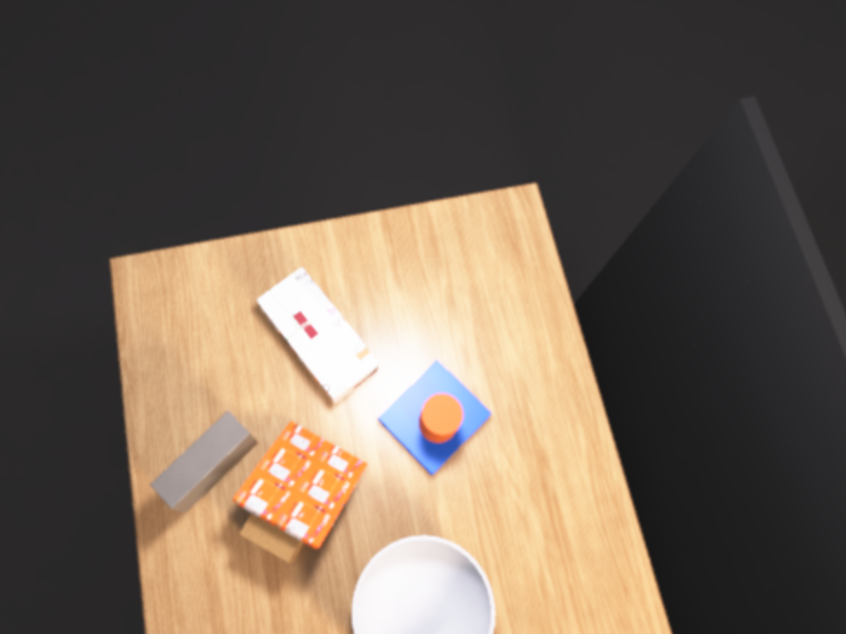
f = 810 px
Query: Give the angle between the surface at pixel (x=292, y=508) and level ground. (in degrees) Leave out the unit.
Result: 35
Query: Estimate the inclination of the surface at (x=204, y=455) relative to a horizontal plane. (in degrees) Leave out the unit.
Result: 0
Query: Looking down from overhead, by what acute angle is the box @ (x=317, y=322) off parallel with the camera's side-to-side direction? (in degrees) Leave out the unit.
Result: 51
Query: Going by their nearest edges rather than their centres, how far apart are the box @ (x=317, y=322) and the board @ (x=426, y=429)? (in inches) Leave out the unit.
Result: 1.6
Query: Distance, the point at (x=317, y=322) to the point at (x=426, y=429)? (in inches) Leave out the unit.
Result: 7.3
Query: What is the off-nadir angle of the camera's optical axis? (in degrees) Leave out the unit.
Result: 17
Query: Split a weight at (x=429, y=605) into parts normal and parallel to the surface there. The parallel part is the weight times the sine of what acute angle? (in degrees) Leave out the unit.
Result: 0
